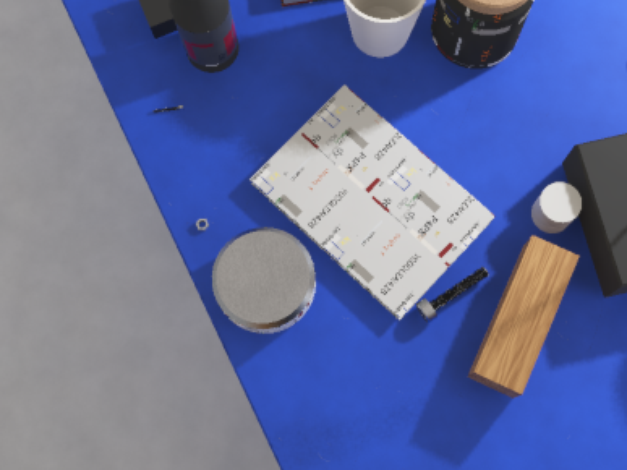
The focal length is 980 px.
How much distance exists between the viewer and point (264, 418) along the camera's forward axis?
0.814 metres

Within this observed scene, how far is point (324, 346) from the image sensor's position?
32.53 inches

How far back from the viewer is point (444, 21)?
82.4cm

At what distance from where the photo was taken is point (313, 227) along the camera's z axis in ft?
2.743

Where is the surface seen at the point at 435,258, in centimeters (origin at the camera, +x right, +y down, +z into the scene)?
(10.2, 2.0, 82.7)

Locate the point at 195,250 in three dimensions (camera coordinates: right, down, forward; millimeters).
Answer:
(-102, 13, 848)

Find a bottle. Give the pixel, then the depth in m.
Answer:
(203, 15), 0.783 m

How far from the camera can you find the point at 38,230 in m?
1.584

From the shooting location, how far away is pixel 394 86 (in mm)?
878

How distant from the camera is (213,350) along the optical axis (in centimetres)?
153.3

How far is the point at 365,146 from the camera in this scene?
0.851 m
